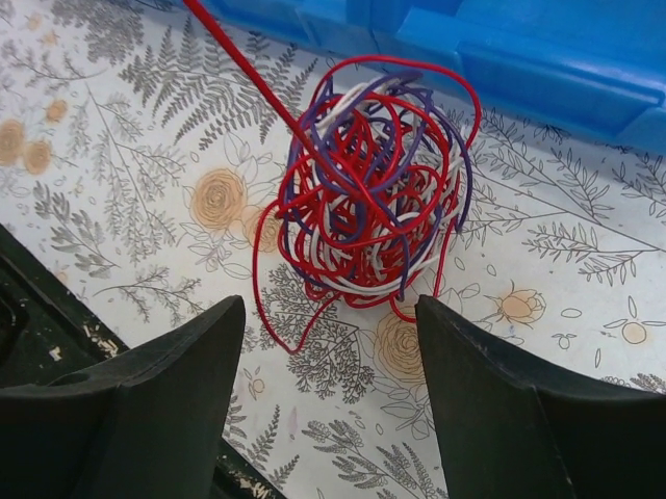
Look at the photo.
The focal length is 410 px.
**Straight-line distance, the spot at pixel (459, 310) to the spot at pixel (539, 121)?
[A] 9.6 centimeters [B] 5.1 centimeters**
A

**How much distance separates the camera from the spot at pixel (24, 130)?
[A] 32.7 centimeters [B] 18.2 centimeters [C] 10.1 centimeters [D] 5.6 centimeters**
A

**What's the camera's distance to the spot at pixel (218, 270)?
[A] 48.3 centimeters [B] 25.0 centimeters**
B

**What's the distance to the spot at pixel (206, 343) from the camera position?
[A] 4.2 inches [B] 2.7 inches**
A

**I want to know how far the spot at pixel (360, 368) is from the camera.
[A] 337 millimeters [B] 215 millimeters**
B

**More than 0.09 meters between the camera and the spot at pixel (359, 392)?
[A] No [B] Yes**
B

